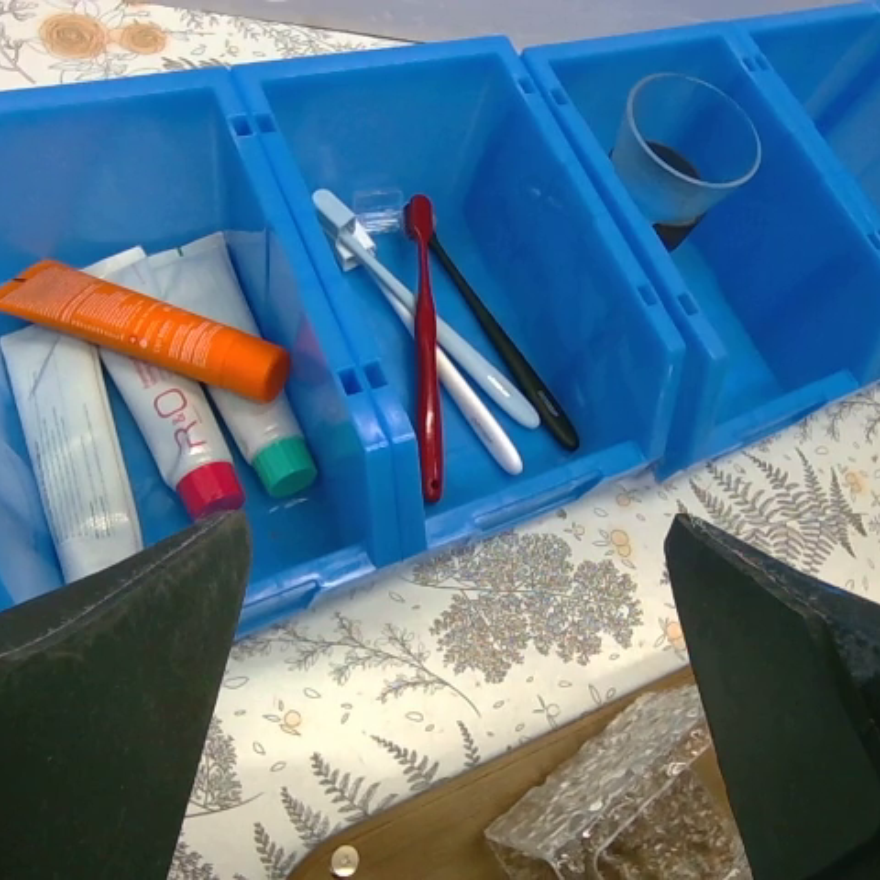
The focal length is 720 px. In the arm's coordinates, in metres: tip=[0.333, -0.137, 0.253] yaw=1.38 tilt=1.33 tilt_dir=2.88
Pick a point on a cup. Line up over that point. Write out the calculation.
Cup: at (690, 145)
Where the gripper would land: (332, 677)
Error right in the picture ≈ 0.203 m
Error up in the picture ≈ 0.345 m
Picture right, in the arm's axes = (cos(yaw), sin(yaw)) = (cos(1.38), sin(1.38)) = (0.190, 0.982)
Picture up, in the arm's axes = (-sin(yaw), cos(yaw)) = (-0.982, 0.190)
Move = error right × picture right + error up × picture up = 0.203 × (0.190, 0.982) + 0.345 × (-0.982, 0.190) = (-0.300, 0.265) m
New position = tip + move = (0.333, -0.137) + (-0.300, 0.265) = (0.033, 0.128) m
Length of the move = √((-0.300)² + 0.265²) = 0.400 m
Lined up already (within 0.02 m)? 0.400 ≥ 0.02, so no
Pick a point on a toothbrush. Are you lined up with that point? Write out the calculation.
Toothbrush: at (417, 215)
Where the gripper would land: (332, 677)
Error right in the picture ≈ 0.023 m
Error up in the picture ≈ 0.257 m
Picture right, in the arm's axes = (cos(yaw), sin(yaw)) = (cos(1.38), sin(1.38)) = (0.190, 0.982)
Picture up, in the arm's axes = (-sin(yaw), cos(yaw)) = (-0.982, 0.190)
Move = error right × picture right + error up × picture up = 0.023 × (0.190, 0.982) + 0.257 × (-0.982, 0.190) = (-0.248, 0.071) m
New position = tip + move = (0.333, -0.137) + (-0.248, 0.071) = (0.085, -0.066) m
Length of the move = √((-0.248)² + 0.071²) = 0.258 m
Lined up (within 0.02 m)? 0.258 ≥ 0.02, so no
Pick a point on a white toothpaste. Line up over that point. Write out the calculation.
White toothpaste: at (54, 371)
Where the gripper would land: (332, 677)
Error right in the picture ≈ -0.149 m
Error up in the picture ≈ 0.133 m
Picture right, in the arm's axes = (cos(yaw), sin(yaw)) = (cos(1.38), sin(1.38)) = (0.190, 0.982)
Picture up, in the arm's axes = (-sin(yaw), cos(yaw)) = (-0.982, 0.190)
Move = error right × picture right + error up × picture up = -0.149 × (0.190, 0.982) + 0.133 × (-0.982, 0.190) = (-0.159, -0.121) m
New position = tip + move = (0.333, -0.137) + (-0.159, -0.121) = (0.174, -0.258) m
Length of the move = √((-0.159)² + (-0.121)²) = 0.200 m
Lined up already (within 0.02 m)? 0.200 ≥ 0.02, so no
